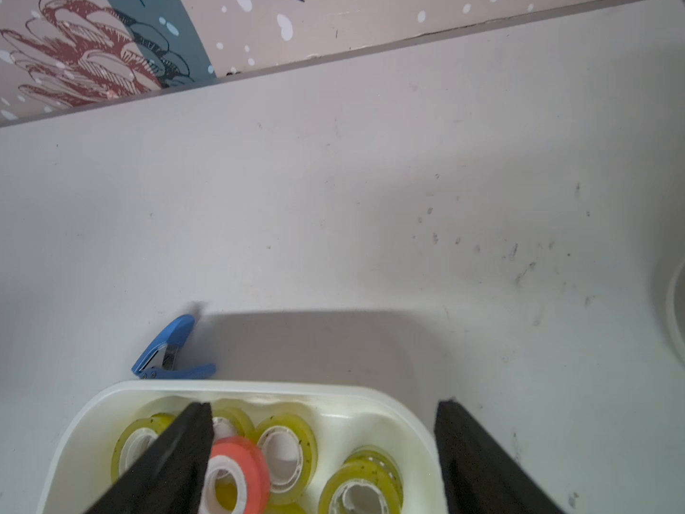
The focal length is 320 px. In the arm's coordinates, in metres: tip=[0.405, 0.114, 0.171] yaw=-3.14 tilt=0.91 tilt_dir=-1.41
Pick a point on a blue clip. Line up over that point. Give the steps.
Blue clip: pixel (171, 340)
Going straight down, the gripper lands at: (357, 406)
Error right in the picture: about -0.159 m
Error up in the picture: about 0.044 m
Picture right, in the arm's axes = (cos(yaw), sin(yaw)) = (cos(-3.14), sin(-3.14)) = (-1.000, -0.002)
Picture up, in the arm's axes = (-sin(yaw), cos(yaw)) = (0.002, -1.000)
Move = error right * picture right + error up * picture up = -0.159 * (-1.000, -0.002) + 0.044 * (0.002, -1.000) = (0.159, -0.044) m
Target = tip + move = (0.405, 0.114) + (0.159, -0.044) = (0.564, 0.070) m
Length of the move = sqrt(0.159^2 + (-0.044)^2) = 0.165 m
Lined up to begin with (within 0.02 m)? 0.165 >= 0.02, so no
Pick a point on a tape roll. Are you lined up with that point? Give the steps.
Tape roll: pixel (285, 437)
Going straight down, the gripper lands at: (357, 406)
Error right in the picture: about -0.059 m
Error up in the picture: about -0.021 m
Picture right, in the arm's axes = (cos(yaw), sin(yaw)) = (cos(-3.14), sin(-3.14)) = (-1.000, -0.002)
Picture up, in the arm's axes = (-sin(yaw), cos(yaw)) = (0.002, -1.000)
Move = error right * picture right + error up * picture up = -0.059 * (-1.000, -0.002) + (-0.021) * (0.002, -1.000) = (0.059, 0.021) m
Target = tip + move = (0.405, 0.114) + (0.059, 0.021) = (0.464, 0.135) m
Length of the move = sqrt(0.059^2 + 0.021^2) = 0.063 m
Lined up (within 0.02 m)? 0.063 >= 0.02, so no
